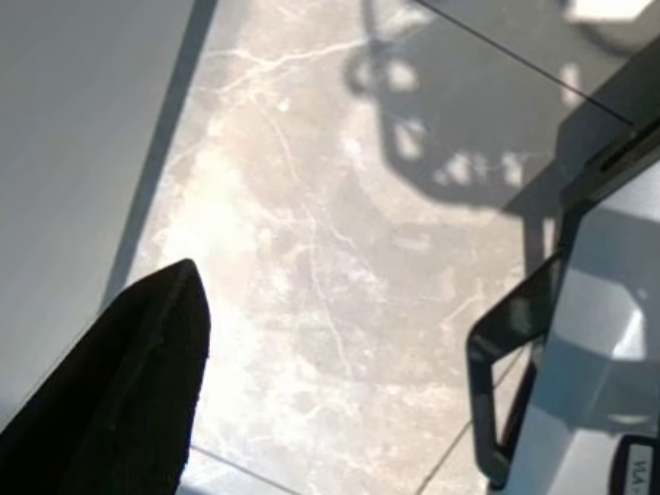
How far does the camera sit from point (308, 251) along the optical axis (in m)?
0.952

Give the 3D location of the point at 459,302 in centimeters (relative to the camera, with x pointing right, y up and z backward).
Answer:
(12.5, -5.4, -92.1)

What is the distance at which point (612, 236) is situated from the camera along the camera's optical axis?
570mm

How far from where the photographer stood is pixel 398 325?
0.958 metres

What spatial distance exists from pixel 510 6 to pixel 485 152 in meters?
0.128

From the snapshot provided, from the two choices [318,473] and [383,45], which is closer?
[383,45]

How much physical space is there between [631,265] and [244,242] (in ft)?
1.598

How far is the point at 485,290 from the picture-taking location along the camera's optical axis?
902 millimetres

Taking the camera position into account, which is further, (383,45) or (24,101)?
(383,45)

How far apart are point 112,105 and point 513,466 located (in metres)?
0.385

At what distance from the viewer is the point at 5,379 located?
2.498 feet

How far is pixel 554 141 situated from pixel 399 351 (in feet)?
0.934

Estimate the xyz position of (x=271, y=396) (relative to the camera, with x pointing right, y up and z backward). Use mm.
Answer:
(-64, -167, -1070)

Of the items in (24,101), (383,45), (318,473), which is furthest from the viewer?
(318,473)

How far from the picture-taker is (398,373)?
0.989 meters

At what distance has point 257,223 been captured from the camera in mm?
961

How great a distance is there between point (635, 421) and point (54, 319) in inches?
18.63

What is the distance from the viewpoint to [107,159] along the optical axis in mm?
752

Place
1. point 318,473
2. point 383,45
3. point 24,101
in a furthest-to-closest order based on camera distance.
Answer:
point 318,473, point 383,45, point 24,101

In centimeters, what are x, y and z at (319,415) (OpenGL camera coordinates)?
(-1.2, -18.7, -105.6)

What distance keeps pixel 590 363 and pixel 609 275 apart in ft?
0.224

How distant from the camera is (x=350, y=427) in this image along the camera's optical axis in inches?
41.33
